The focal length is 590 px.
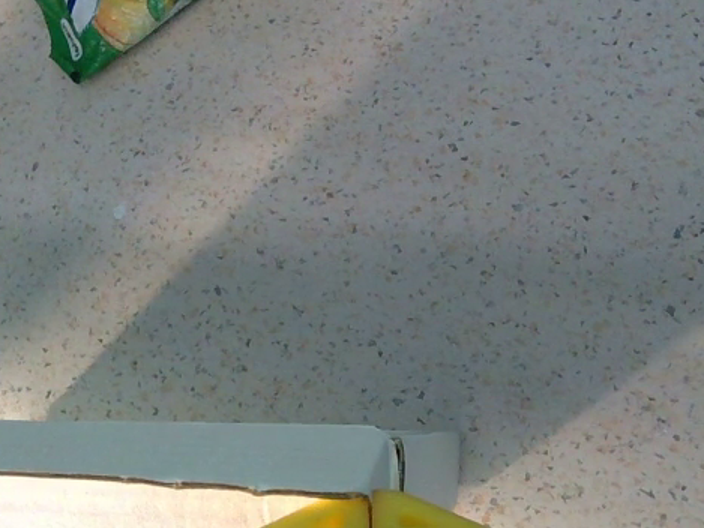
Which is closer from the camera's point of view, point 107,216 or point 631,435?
point 631,435

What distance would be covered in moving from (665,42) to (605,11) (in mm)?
30

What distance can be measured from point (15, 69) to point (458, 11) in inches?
9.90

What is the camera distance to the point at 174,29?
1.066ft

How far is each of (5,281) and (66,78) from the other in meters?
0.117

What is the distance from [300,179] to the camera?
277 millimetres

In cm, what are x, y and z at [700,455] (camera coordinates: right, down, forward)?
(12.5, 6.9, 20.2)

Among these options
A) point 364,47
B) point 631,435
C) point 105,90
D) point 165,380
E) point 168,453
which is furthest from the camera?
point 105,90

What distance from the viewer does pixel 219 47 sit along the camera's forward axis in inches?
12.33

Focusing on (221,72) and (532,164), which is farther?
(221,72)

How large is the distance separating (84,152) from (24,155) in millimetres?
39

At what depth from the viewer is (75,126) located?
0.322 metres

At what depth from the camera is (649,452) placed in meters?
0.206

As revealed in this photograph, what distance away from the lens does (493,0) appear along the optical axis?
0.920ft

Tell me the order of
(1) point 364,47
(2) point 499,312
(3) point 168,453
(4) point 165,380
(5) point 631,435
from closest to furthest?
(3) point 168,453, (5) point 631,435, (2) point 499,312, (4) point 165,380, (1) point 364,47

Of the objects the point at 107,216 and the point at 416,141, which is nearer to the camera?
the point at 416,141

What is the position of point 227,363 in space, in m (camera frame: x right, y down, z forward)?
(-0.055, 0.044, 0.259)

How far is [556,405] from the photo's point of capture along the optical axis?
0.219 metres

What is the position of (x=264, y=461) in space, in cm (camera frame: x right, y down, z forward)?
(-1.6, 3.6, 10.4)

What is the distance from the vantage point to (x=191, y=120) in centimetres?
30.4

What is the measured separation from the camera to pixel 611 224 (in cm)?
23.5

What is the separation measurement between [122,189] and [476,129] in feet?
0.580

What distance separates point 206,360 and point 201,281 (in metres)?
0.038
